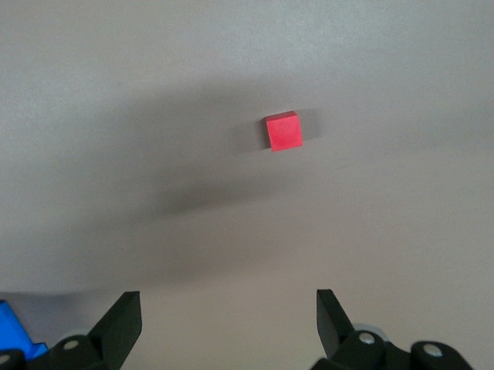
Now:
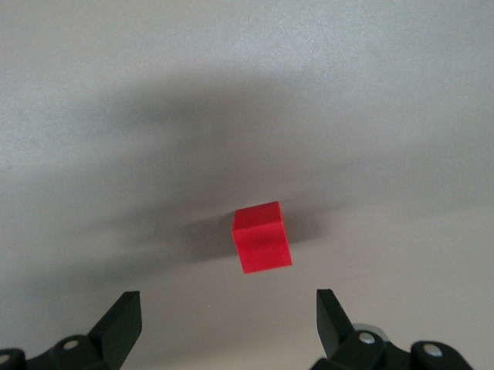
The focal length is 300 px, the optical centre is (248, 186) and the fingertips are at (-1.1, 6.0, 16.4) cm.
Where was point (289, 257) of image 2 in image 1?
[300, 140]
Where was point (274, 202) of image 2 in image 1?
[291, 111]
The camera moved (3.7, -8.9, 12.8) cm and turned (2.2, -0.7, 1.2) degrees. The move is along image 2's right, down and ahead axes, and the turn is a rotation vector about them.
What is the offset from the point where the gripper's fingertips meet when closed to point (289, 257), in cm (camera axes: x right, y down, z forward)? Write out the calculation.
In image 1: (300, 140)
Lens distortion: small
With the camera's turn undone = (300, 140) rotated by (-2.2, 0.7, -1.2) degrees = (303, 151)
Disparity in y = 151 - 257 = -106 px
Pixels from centre = 151 - 186 = -35 px
Depth = (focal length * move down - pixels from centre * move ahead) / disparity = (300 * (-8.9) - (-35) * 12.8) / (-106) = (-2670 - (-448)) / (-106) = -2222 / (-106) = 21.0 cm
Right of the camera = (x - centre x) * depth / focal length = (289 - 248) * 21.0 / 300 = 2.9 cm
Down from the camera = (y - centre y) * depth / focal length = (257 - 186) * 21.0 / 300 = 5.0 cm
From the fingertips = (right, down, depth) - fingertips = (2.9, 5.0, 21.0) - (-1.1, 6.0, 16.4) = (4.0, -1.0, 4.6) cm
Would closing now pinch that exact spot? no
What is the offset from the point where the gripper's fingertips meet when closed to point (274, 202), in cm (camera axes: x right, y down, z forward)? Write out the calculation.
In image 1: (291, 111)
Lens distortion: small
With the camera's turn undone = (291, 111) rotated by (-2.2, 0.7, -1.2) degrees = (293, 122)
Disparity in y = 122 - 202 = -80 px
Pixels from centre = 122 - 186 = -64 px
Depth = (focal length * move down - pixels from centre * move ahead) / disparity = (300 * (-8.9) - (-64) * 12.8) / (-80) = (-2670 - (-819.2)) / (-80) = -1850.8 / (-80) = 23.1 cm
Right of the camera = (x - centre x) * depth / focal length = (274 - 248) * 23.1 / 300 = 2.0 cm
Down from the camera = (y - centre y) * depth / focal length = (202 - 186) * 23.1 / 300 = 1.2 cm
From the fingertips = (right, down, depth) - fingertips = (2.0, 1.2, 23.1) - (-1.1, 6.0, 16.4) = (3.1, -4.8, 6.7) cm
Would closing now pinch that exact spot? no
